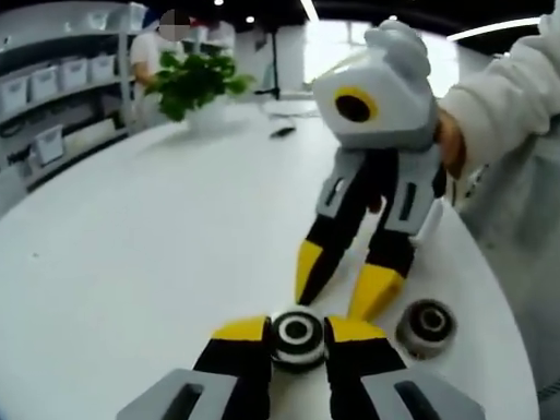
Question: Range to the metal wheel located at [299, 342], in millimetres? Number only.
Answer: 117

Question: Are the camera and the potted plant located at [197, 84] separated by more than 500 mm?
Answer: yes

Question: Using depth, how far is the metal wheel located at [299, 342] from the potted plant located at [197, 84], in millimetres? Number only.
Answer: 707

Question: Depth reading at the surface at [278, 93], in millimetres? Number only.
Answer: 1941

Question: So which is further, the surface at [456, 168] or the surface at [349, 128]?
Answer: surface at [456, 168]

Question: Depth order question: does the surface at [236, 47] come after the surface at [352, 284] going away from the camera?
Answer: yes

